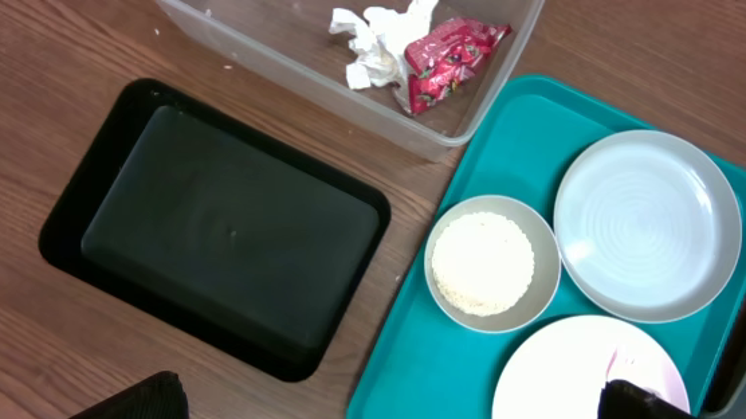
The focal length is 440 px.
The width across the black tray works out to 27.2 cm.
